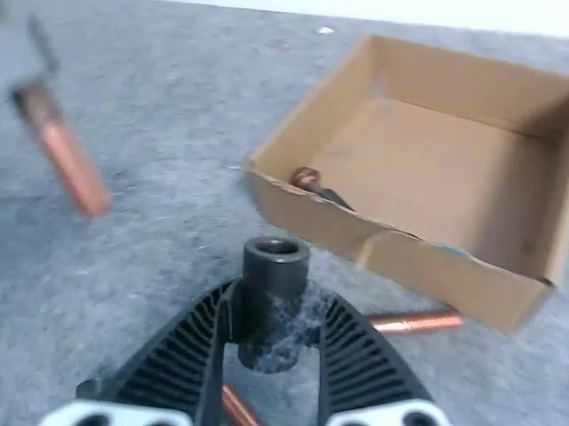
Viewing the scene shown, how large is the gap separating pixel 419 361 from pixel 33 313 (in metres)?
0.211

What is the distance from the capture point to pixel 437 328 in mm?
201

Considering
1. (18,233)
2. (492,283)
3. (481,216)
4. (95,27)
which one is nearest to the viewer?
(492,283)

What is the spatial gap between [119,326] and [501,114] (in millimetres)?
280

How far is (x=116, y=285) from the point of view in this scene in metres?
0.235

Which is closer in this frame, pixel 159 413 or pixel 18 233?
pixel 159 413

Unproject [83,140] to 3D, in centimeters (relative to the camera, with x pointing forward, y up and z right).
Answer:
(32.6, 5.9, -17.1)

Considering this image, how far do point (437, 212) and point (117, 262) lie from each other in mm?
199

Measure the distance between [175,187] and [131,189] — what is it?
3.2 cm

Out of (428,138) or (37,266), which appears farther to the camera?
(428,138)

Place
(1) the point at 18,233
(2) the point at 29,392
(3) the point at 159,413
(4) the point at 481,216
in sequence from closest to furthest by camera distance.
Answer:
(3) the point at 159,413
(2) the point at 29,392
(4) the point at 481,216
(1) the point at 18,233

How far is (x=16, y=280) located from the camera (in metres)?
0.244

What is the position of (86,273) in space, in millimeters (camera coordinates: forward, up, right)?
(242, -36, -125)

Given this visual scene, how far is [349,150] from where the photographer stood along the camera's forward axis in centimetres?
29.0

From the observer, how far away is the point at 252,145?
30.5 cm

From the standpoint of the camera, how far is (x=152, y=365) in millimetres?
86

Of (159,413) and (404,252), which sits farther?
(404,252)

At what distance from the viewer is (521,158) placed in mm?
270

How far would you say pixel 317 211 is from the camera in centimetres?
21.0

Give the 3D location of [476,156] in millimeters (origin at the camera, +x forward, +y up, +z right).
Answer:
(275, 39, 124)

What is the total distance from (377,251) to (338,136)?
11.8 centimetres

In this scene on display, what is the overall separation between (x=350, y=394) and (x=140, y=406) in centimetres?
4.1

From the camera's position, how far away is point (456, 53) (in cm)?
27.0
